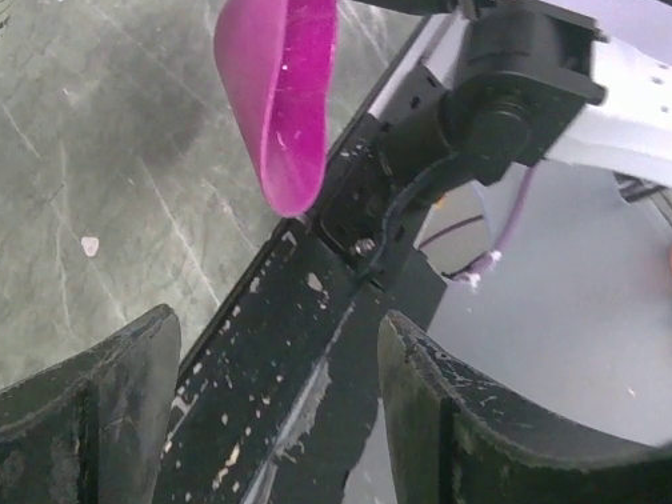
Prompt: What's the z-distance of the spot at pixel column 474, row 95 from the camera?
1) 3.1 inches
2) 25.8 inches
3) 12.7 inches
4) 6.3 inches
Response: 3

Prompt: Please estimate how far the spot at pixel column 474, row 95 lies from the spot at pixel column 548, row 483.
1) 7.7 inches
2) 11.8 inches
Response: 2

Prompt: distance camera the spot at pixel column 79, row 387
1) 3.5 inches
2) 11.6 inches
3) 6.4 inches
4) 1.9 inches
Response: 1

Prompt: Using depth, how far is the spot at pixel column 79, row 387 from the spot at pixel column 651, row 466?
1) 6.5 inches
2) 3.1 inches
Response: 2

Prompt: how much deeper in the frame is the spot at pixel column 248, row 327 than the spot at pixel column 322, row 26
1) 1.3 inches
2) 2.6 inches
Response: 2

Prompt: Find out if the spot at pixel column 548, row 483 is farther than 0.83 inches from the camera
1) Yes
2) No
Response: 1

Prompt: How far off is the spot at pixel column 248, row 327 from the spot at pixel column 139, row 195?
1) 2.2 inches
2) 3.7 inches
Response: 2

